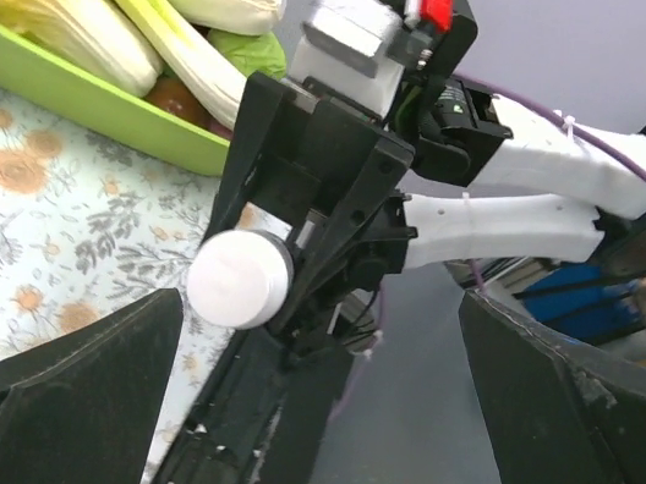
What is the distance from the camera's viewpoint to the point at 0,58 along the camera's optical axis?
1.272 ft

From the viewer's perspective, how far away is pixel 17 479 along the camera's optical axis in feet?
0.23

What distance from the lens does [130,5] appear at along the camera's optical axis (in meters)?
0.41

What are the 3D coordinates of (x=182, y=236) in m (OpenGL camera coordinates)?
(-0.140, 0.006, -0.482)

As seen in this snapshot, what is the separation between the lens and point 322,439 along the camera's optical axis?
18.42 inches

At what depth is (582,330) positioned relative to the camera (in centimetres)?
241.3

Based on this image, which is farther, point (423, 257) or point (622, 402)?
point (423, 257)

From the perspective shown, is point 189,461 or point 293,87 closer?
point 293,87

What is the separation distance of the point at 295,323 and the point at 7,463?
0.44 m

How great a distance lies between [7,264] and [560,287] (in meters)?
2.40

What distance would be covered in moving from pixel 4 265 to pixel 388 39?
1.060 ft

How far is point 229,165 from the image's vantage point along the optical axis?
0.886 feet

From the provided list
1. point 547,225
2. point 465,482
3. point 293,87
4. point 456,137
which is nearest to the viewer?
point 293,87

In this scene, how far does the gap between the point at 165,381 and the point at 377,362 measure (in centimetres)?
46.6

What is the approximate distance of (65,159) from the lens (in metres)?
0.44

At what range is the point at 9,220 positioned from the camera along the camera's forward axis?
37.8 cm

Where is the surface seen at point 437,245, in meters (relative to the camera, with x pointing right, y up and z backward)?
(0.112, -0.003, -0.470)

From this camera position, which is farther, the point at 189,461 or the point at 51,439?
the point at 189,461

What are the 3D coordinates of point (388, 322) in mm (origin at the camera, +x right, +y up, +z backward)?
(87, -106, -632)

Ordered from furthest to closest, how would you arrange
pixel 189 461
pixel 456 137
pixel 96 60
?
1. pixel 96 60
2. pixel 189 461
3. pixel 456 137

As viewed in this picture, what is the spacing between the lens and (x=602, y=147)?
0.40 metres

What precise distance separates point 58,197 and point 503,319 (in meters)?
0.41

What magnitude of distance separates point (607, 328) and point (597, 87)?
2.11m
